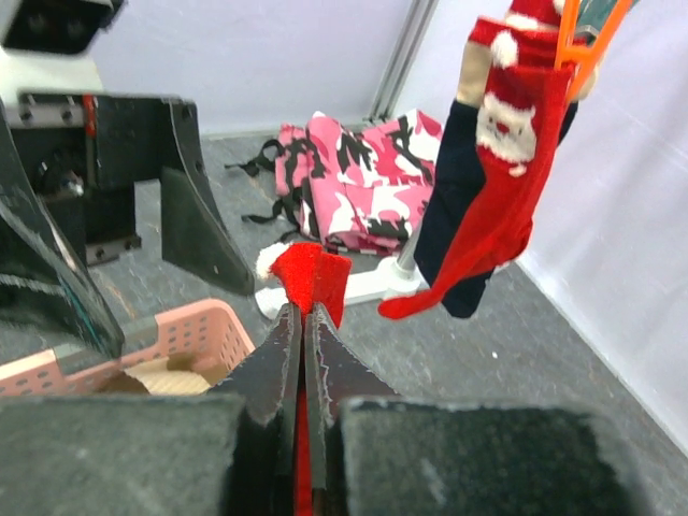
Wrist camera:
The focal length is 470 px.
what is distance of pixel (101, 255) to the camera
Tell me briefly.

Estimated at 264 millimeters.

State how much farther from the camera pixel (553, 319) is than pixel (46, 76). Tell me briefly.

About 438 millimeters further away.

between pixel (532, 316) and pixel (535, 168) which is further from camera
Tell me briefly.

Pixel (532, 316).

